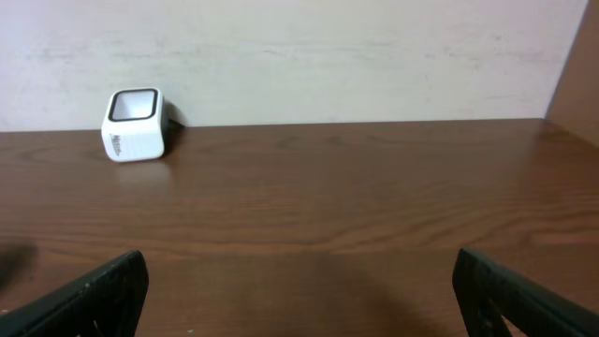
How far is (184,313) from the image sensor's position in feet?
0.86

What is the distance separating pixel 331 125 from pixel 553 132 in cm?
40.3

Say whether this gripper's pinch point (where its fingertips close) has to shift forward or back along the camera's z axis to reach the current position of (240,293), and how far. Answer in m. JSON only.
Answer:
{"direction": "forward", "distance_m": 0.183}

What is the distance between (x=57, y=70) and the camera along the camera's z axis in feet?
1.76

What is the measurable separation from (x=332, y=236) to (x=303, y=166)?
15.3 centimetres

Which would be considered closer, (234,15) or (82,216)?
(82,216)

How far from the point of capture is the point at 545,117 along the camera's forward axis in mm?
595

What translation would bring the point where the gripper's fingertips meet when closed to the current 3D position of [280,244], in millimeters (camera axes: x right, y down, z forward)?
(-18, 49, 233)

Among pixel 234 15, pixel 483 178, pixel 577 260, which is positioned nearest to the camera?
pixel 577 260

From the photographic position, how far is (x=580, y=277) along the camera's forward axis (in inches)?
11.18

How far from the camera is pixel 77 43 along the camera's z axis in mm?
514

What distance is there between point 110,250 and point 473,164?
496 mm

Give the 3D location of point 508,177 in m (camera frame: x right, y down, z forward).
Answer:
(0.301, 0.014, 0.428)

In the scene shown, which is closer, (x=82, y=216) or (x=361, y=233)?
(x=361, y=233)

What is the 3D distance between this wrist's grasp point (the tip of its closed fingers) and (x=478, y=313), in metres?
0.05

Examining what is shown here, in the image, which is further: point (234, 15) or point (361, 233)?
point (234, 15)

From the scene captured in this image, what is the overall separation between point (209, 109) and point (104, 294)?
53.7 cm

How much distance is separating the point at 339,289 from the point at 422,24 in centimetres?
45.6

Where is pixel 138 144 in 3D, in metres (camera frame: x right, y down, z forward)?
(-0.245, -0.035, 0.469)

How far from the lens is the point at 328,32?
51.2 centimetres

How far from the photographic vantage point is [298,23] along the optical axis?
0.51 m

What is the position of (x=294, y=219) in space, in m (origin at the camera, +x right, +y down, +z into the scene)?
(-0.003, 0.062, 0.363)

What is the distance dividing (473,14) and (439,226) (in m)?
0.38

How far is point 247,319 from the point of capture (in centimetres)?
25.6

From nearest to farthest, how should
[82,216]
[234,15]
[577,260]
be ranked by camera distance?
[577,260]
[82,216]
[234,15]

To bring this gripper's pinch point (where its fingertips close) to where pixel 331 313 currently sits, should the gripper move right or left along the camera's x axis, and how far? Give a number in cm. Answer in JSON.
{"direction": "right", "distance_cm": 3.0}

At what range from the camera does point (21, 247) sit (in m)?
0.33
